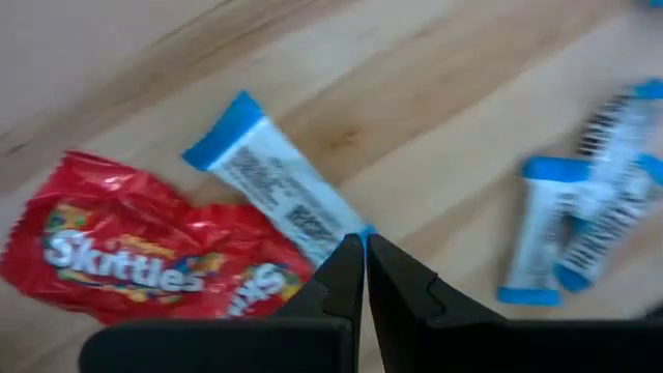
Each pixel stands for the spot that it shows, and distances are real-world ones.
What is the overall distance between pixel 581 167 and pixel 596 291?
116mm

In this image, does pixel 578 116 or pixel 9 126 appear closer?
pixel 9 126

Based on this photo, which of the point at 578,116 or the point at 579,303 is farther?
the point at 579,303

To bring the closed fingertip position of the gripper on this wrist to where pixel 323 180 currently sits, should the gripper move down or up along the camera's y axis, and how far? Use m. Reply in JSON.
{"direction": "up", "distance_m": 0.023}

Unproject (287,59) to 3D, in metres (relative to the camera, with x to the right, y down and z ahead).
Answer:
(-0.018, -0.051, 0.130)

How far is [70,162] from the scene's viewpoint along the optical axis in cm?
12.2

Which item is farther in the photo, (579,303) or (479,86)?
(579,303)

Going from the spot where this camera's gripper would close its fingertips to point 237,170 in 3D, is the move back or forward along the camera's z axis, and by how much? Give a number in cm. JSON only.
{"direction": "forward", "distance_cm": 1.8}

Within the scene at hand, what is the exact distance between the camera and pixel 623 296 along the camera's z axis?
0.242m

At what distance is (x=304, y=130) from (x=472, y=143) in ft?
0.275

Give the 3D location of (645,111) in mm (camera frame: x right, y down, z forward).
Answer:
(161, -41, 172)

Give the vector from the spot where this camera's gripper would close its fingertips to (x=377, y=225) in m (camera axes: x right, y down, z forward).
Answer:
(0.011, -0.001, 0.058)

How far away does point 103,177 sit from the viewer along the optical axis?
0.406 feet

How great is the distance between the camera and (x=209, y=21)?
0.390 feet

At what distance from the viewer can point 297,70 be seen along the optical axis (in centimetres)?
13.2

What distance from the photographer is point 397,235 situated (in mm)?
173

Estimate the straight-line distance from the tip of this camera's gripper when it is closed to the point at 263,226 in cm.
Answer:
5.3

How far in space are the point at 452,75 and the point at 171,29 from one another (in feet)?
0.375

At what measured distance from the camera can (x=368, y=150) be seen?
0.152 meters

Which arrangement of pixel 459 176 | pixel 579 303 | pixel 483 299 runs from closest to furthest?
pixel 459 176, pixel 483 299, pixel 579 303

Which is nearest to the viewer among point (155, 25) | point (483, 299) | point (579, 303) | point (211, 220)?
point (155, 25)

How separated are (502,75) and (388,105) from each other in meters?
0.057

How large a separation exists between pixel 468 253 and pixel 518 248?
0.027 metres

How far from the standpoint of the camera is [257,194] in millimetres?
133

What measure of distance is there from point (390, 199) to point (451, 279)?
2.71 inches

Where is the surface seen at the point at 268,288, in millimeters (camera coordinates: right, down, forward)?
(-29, 43, 148)

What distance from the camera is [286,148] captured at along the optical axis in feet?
0.428
